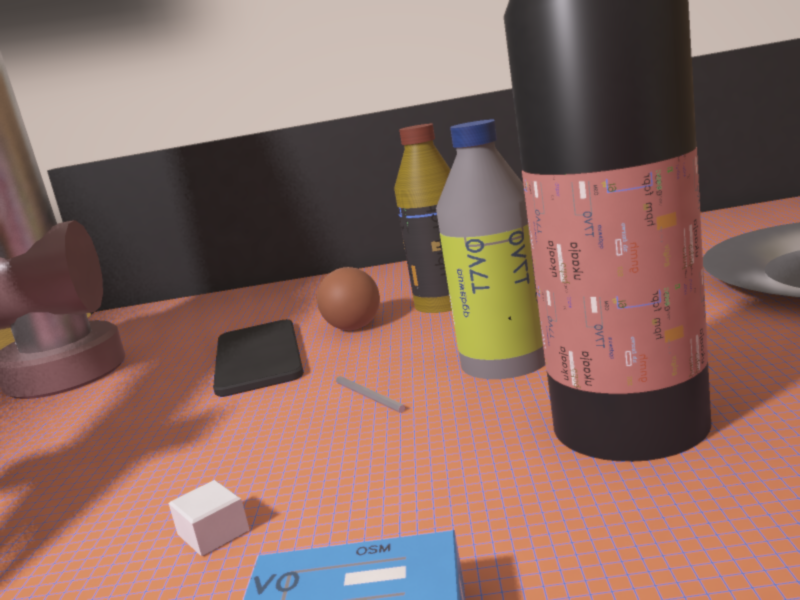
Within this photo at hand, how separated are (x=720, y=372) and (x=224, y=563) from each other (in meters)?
0.32

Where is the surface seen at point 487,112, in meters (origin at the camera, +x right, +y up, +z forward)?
(0.099, 0.213, 0.858)

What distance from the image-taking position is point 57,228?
0.65 m

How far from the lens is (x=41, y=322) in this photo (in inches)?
25.83

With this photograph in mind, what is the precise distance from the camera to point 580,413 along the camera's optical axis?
406 mm

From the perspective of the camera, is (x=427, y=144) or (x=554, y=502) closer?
(x=554, y=502)

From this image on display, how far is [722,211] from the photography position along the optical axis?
86.6 centimetres

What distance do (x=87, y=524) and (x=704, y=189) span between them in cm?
74.5

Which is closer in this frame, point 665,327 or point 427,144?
point 665,327

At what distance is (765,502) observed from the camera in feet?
1.14

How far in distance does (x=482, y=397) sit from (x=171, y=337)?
383mm

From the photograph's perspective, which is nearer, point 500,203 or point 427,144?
point 500,203

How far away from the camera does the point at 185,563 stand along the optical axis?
380 millimetres

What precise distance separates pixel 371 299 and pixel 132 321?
0.33m

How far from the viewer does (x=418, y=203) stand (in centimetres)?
66.2

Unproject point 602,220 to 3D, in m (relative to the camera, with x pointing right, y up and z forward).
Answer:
(0.097, 0.038, 0.363)

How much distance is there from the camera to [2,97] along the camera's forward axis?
24.08 inches

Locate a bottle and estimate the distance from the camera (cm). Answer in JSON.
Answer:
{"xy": [489, 259], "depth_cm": 50.2}
